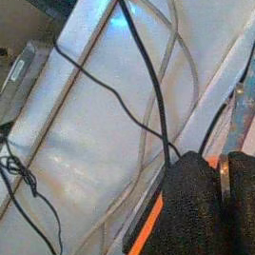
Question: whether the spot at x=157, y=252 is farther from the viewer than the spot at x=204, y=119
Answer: no

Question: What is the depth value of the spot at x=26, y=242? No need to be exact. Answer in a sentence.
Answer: The distance from the camera to the spot at x=26, y=242 is 0.59 m.

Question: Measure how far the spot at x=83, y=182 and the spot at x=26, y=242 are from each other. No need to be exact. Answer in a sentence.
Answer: The segment joining the spot at x=83, y=182 and the spot at x=26, y=242 has a length of 0.13 m.

